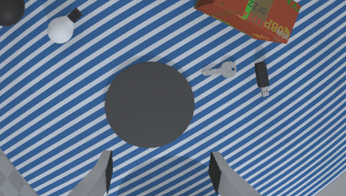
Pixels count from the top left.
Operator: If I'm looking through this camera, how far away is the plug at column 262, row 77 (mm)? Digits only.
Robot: 290
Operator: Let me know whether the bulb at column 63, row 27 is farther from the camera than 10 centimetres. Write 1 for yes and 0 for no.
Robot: 1
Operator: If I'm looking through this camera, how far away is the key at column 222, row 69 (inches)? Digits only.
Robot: 11
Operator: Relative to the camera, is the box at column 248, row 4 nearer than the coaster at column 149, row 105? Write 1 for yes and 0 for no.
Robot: 1
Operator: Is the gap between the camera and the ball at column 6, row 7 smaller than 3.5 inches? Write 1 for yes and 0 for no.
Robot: 0
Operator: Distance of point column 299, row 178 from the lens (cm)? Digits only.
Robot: 36
